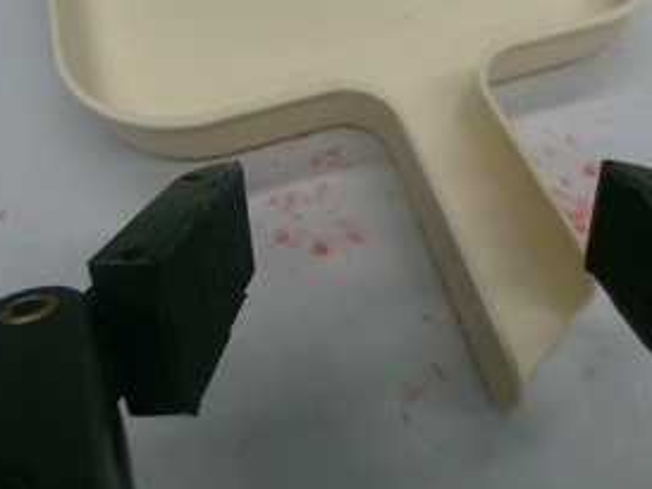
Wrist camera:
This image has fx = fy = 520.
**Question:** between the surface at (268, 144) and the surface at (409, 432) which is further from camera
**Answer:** surface at (268, 144)

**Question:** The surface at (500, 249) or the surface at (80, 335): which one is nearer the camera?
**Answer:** surface at (80, 335)

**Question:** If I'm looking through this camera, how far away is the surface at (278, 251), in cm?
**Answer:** 13.3

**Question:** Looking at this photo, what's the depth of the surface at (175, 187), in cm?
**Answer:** 9.4

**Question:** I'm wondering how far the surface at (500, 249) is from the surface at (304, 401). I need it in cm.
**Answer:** 6.1

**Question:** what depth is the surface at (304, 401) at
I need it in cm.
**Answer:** 11.8

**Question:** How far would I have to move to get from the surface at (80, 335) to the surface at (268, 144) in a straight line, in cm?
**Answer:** 8.8

